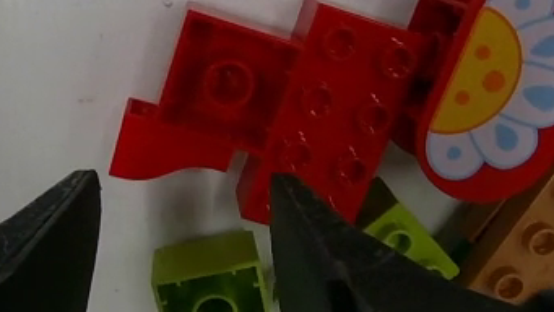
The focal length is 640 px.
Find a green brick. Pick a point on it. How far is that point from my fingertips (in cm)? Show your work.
Where the fingertips would meet: pixel (179, 185), depth ≈ 14.9 cm
Green brick: pixel (208, 278), depth ≈ 18.7 cm
Forward = object depth − fingertip depth = 18.7 − 14.9 = 3.8 cm
Right of the fingertips ≈ 0.7 cm
Down from the fingertips ≈ 3.2 cm
Total distance = √(forward² + right² + down²) = √(3.8² + 0.7² + 3.2²) = 5.0 cm
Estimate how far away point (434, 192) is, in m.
0.20
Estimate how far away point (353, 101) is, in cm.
16.7
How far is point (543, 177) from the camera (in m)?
0.18
